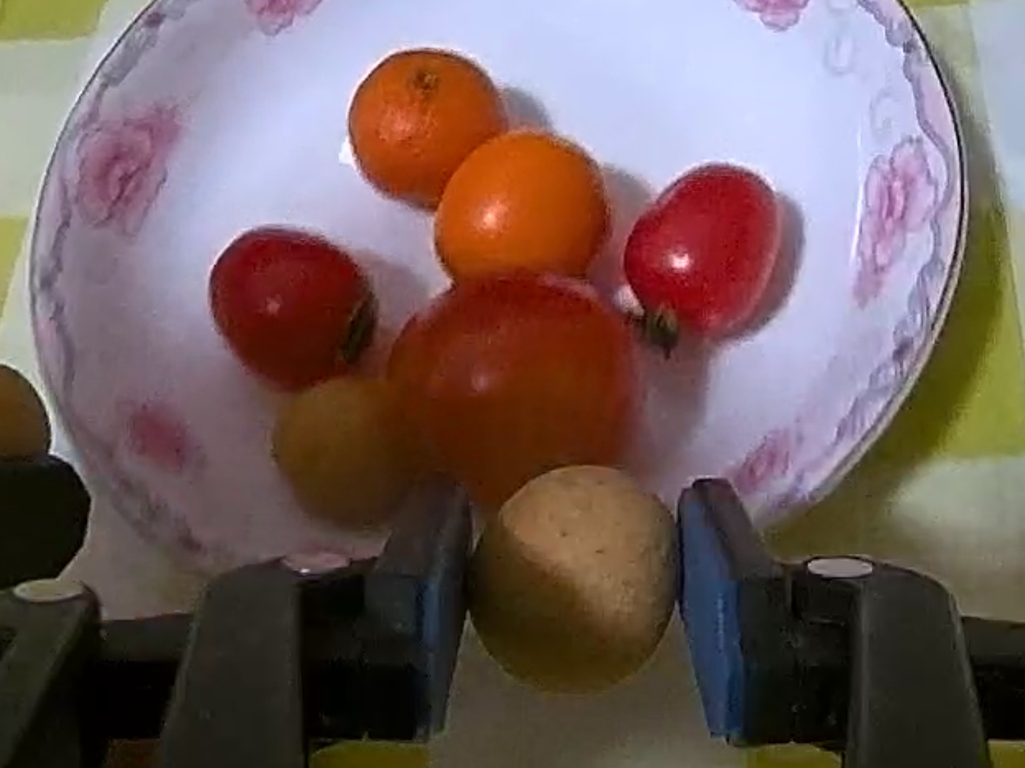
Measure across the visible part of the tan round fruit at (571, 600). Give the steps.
True span ~ 2.5 cm
Endpoints: (571, 466), (571, 691)
Apparent span = 691 - 466 = 225 px
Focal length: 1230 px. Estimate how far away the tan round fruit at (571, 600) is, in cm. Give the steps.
Distance = focal length * true span / apparent span = 1230 * 2.5 / 225 = 13.7 cm
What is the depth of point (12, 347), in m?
0.254
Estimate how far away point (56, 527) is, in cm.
14.3
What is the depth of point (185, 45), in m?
0.262
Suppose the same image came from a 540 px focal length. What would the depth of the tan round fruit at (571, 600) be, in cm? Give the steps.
Distance = focal length * true span / apparent span = 540 * 2.5 / 225 = 6.0 cm
